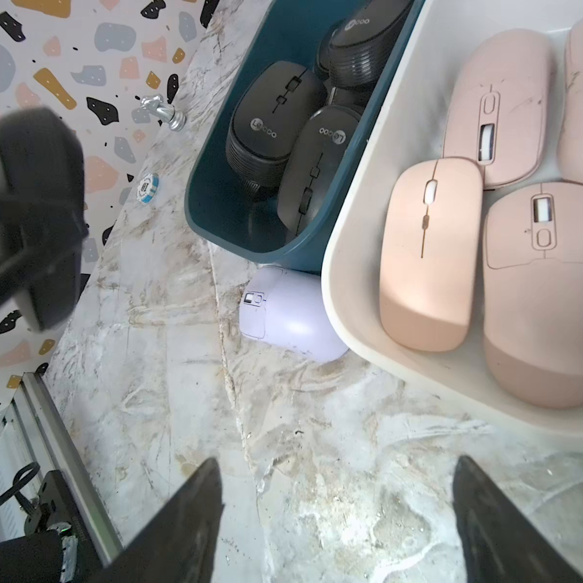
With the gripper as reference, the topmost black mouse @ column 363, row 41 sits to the right.
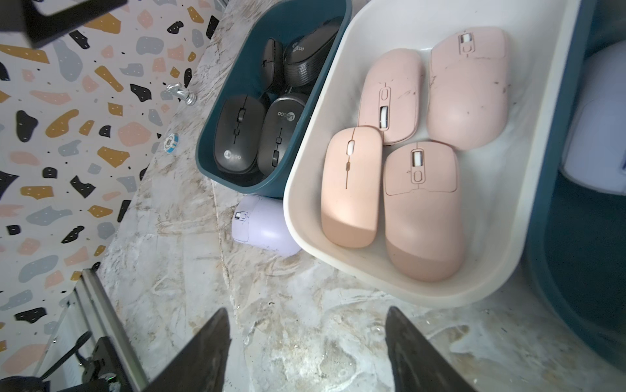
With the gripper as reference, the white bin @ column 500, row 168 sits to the right.
